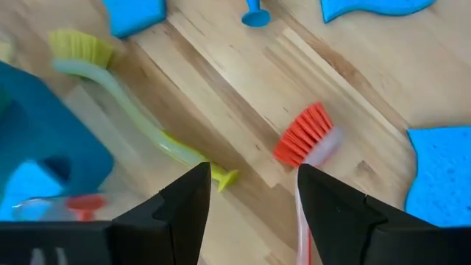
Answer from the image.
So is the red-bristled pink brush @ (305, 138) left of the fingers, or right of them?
right
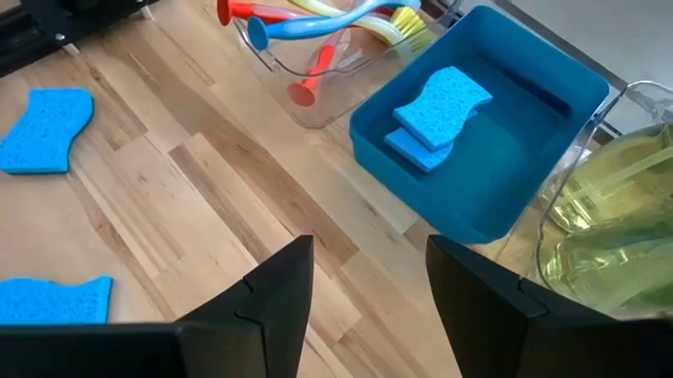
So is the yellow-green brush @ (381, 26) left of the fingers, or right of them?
right
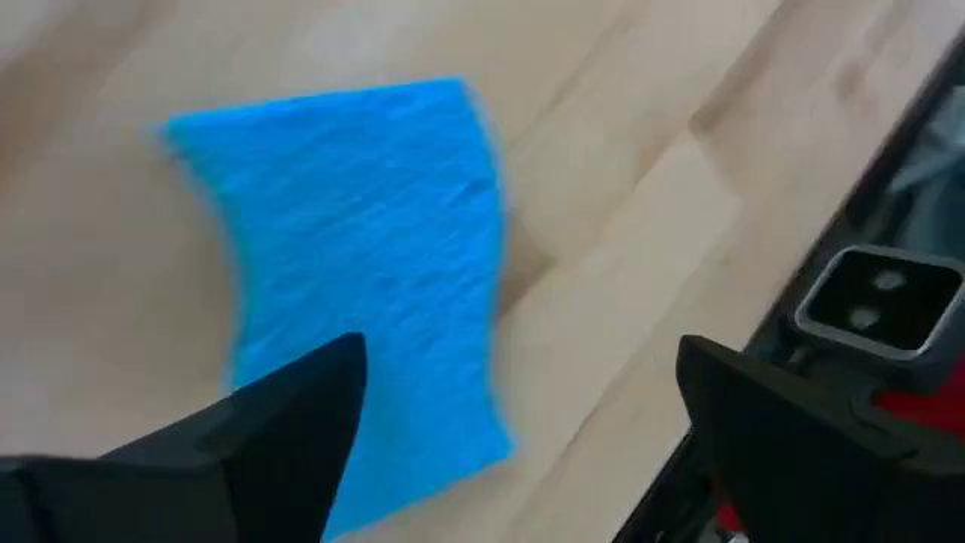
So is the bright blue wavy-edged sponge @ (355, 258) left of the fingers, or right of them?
left
